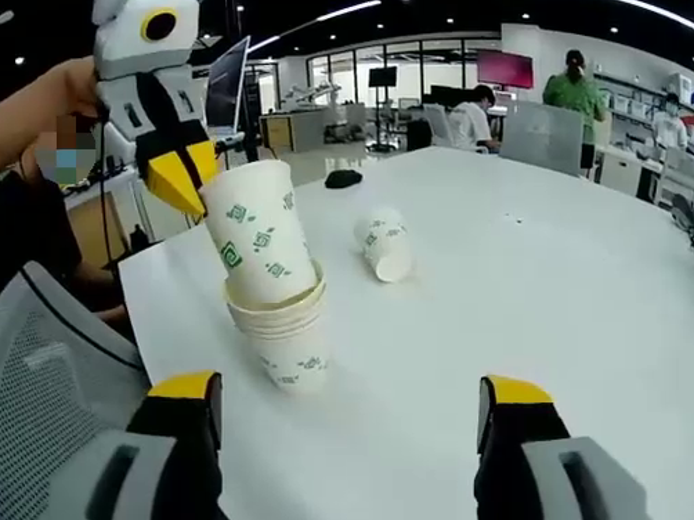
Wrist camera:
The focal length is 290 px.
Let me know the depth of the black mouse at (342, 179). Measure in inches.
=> 28.0 inches
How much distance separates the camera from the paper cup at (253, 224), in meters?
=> 0.163 meters
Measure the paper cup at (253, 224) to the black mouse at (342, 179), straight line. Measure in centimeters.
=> 56.5 centimeters
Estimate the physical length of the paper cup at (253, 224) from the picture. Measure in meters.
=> 0.086 meters
